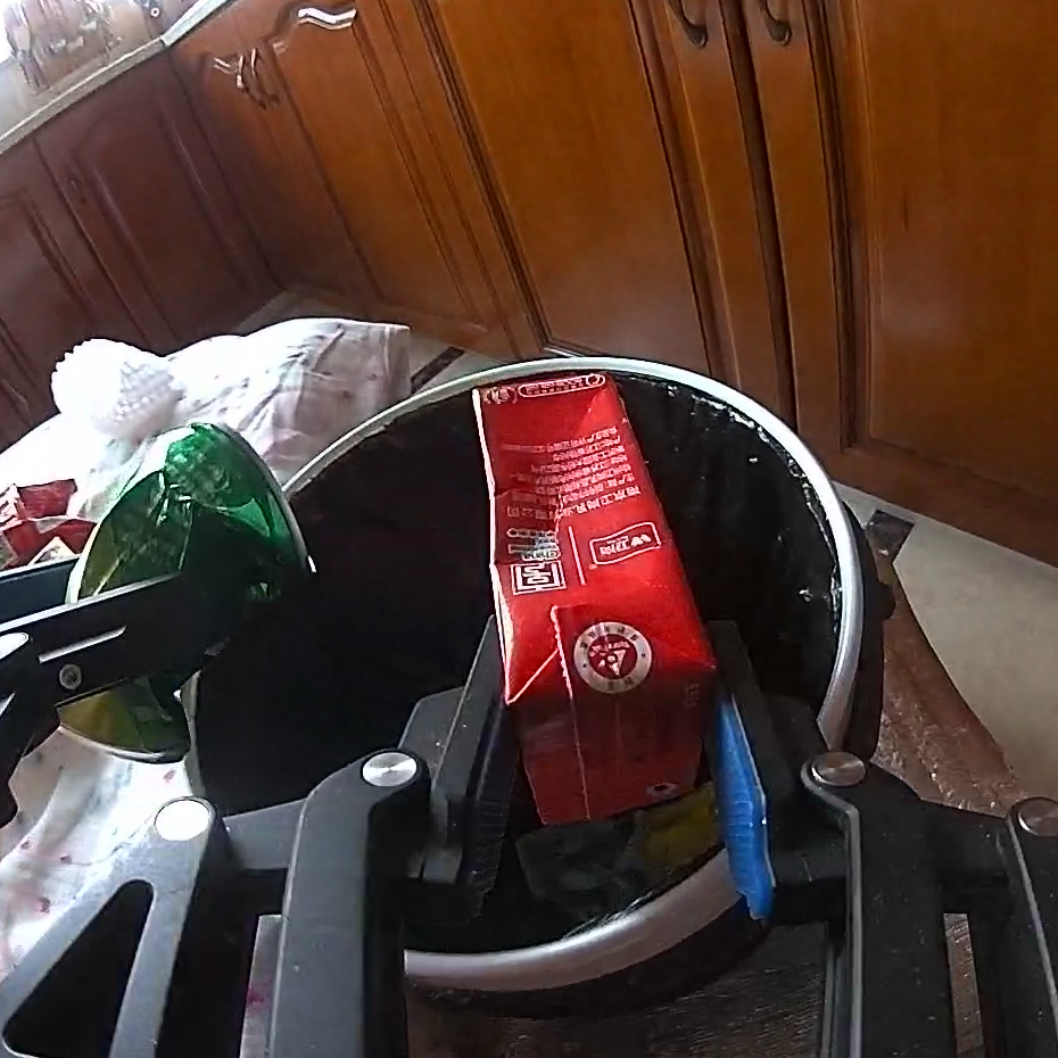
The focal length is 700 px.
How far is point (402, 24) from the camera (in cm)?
66.4
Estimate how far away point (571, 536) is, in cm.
11.7
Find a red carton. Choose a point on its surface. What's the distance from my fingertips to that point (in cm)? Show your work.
Where the fingertips would meet: pixel (611, 650), depth ~ 12.9 cm
Red carton: pixel (578, 573), depth ~ 11.0 cm
Forward = object depth - fingertip depth = 11.0 - 12.9 = -1.9 cm
Right of the fingertips ~ -0.5 cm
Down from the fingertips ~ -1.8 cm
Total distance = sqrt(forward**2 + right**2 + down**2) = sqrt((-1.9)**2 + (-0.5)**2 + (-1.8)**2) = 2.7 cm
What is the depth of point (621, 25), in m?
0.511
